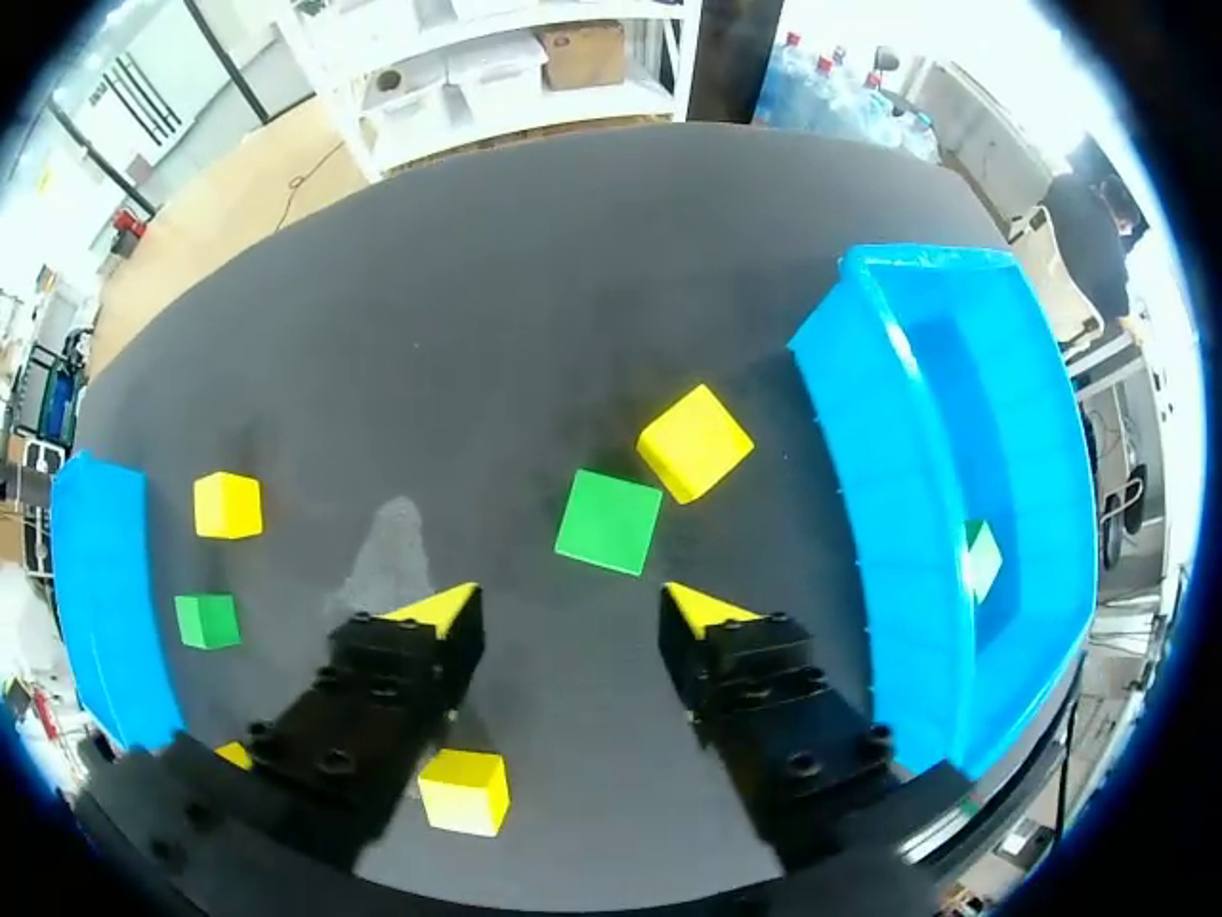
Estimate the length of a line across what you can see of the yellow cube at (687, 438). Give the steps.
Real size ≈ 2.9 cm
Edge pixels: (666, 412), (720, 478)
Size in pixels = √((720 - 666)² + (478 - 412)²) = 85 px
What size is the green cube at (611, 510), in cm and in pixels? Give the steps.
Real size ≈ 2.9 cm
Edge pixels: (596, 567), (620, 478)
Size in pixels = √((620 - 596)² + (567 - 478)²) = 92 px
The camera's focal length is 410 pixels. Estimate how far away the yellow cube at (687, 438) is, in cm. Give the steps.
Distance from the camera = focal length · real size / size in pixels = 410 · 2.9 / 85 = 14.0 cm
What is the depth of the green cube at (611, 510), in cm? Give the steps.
Distance from the camera = focal length · real size / size in pixels = 410 · 2.9 / 92 = 12.9 cm
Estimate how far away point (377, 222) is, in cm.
20.0
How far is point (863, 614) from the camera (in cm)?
14.0
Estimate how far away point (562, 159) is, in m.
0.20
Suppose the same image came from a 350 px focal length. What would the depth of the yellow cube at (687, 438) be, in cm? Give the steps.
Distance from the camera = focal length · real size / size in pixels = 350 · 2.9 / 85 = 11.9 cm
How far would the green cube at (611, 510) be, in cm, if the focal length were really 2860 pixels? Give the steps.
Distance from the camera = focal length · real size / size in pixels = 2860 · 2.9 / 92 = 90.2 cm
